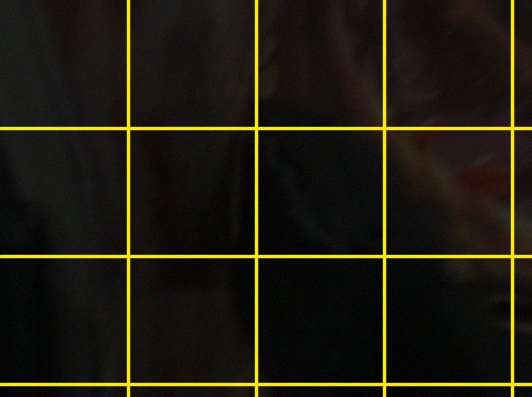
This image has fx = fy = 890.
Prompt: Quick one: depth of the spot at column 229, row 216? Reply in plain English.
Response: The camera is separated from the spot at column 229, row 216 by 9.7 centimetres.

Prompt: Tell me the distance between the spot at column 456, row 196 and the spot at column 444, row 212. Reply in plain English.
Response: The segment joining the spot at column 456, row 196 and the spot at column 444, row 212 has a length of 0.5 centimetres.

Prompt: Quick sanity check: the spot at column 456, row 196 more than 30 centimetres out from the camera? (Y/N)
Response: N.

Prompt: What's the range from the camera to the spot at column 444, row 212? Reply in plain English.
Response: From where the picture was taken, the spot at column 444, row 212 is about 15.0 centimetres away.

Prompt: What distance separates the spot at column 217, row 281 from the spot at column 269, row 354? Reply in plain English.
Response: distance from the spot at column 217, row 281 to the spot at column 269, row 354 is roughly 1.2 centimetres

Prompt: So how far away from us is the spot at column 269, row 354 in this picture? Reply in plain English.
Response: The depth of the spot at column 269, row 354 is 8.9 centimetres.

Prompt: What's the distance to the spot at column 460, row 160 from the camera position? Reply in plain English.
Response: The z-distance from the camera to the spot at column 460, row 160 is 16.1 centimetres.

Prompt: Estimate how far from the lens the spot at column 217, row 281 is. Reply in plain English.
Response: Seen from the camera, the spot at column 217, row 281 lies at a depth of 9.8 centimetres.

